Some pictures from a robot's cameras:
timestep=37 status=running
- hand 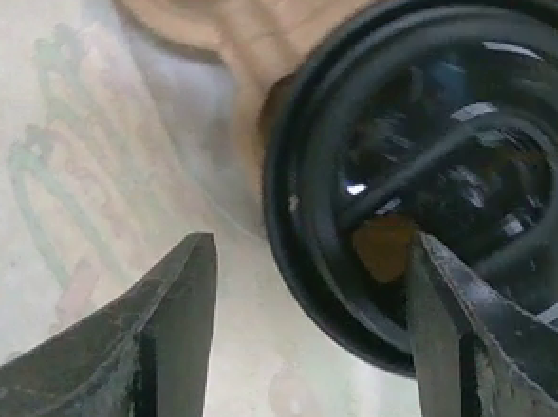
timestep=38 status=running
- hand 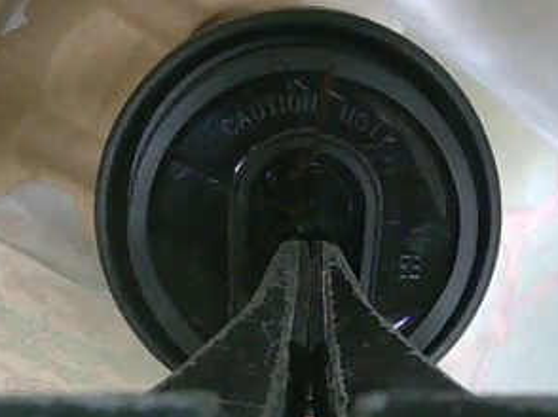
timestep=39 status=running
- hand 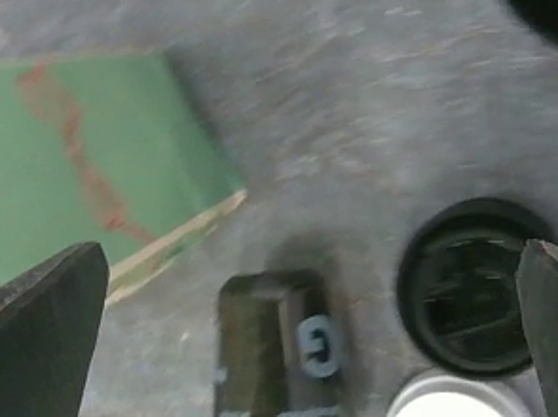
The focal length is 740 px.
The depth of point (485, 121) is 40.6 centimetres.
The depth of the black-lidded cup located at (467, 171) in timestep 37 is 15.3 centimetres.
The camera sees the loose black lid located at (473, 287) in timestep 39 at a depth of 36.8 centimetres.
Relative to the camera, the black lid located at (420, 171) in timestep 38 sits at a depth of 17.1 centimetres.
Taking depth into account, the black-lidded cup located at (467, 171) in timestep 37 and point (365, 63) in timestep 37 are 3.1 centimetres apart.
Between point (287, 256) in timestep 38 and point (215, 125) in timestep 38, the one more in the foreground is point (287, 256) in timestep 38.
